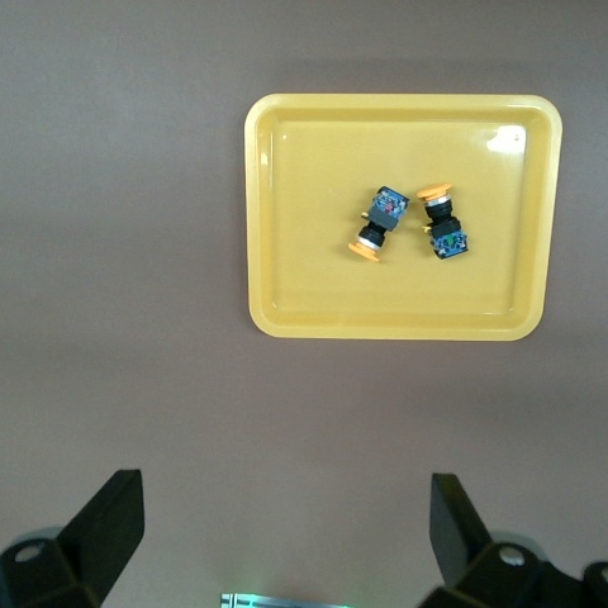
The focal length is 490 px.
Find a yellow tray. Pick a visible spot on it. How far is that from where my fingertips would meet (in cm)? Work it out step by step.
Where the fingertips would meet: at (291, 484), depth ≈ 16.4 cm
Yellow tray: at (322, 152), depth ≈ 54.9 cm
Forward = object depth - fingertip depth = 54.9 - 16.4 = 38.5 cm
Right of the fingertips ≈ 0.9 cm
Down from the fingertips ≈ -23.2 cm
Total distance = sqrt(forward^2 + right^2 + down^2) = sqrt(38.5^2 + 0.9^2 + (-23.2)^2) = 45.0 cm
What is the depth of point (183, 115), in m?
0.55
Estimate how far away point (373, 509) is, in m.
0.64
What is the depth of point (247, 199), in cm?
53.9
